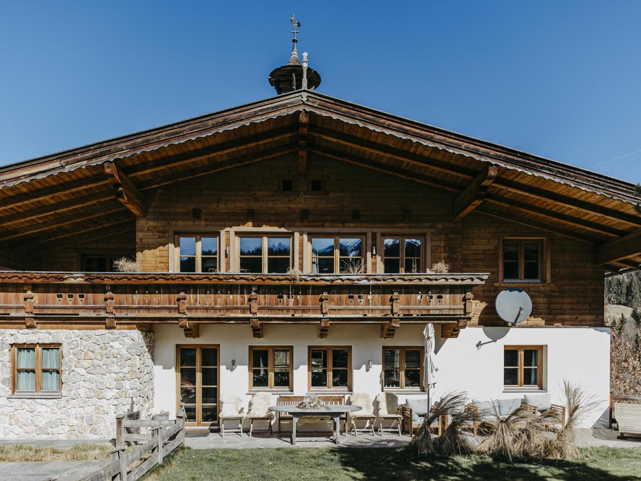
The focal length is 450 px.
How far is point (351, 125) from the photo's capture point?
11078 millimetres

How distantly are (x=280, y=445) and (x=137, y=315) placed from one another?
4497 mm

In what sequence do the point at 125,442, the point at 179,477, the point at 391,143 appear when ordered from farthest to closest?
the point at 391,143 > the point at 125,442 > the point at 179,477

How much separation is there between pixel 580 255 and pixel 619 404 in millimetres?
3936

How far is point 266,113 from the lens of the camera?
10.8m

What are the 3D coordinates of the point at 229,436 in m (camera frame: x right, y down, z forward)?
(-2.21, 4.79, 10.91)

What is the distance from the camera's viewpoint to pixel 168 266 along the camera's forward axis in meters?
12.1

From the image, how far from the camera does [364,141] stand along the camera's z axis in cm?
1159

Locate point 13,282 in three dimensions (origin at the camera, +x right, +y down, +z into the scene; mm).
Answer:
(-7111, 983, 10336)

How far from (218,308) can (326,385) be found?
3.62 m

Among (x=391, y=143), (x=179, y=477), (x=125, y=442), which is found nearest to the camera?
(x=179, y=477)

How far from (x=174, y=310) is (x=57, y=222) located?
4.94m

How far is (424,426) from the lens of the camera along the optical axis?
9.34 meters

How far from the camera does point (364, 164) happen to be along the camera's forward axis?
12.4 m

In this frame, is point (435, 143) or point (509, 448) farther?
point (435, 143)

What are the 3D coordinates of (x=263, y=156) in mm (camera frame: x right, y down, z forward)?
(-1572, -2329, 12406)

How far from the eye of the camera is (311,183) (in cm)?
1255

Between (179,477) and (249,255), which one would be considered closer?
(179,477)

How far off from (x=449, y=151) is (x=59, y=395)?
35.3ft

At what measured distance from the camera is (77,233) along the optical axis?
13633 mm

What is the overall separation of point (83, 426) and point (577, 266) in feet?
43.8

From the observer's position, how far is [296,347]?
38.7 feet
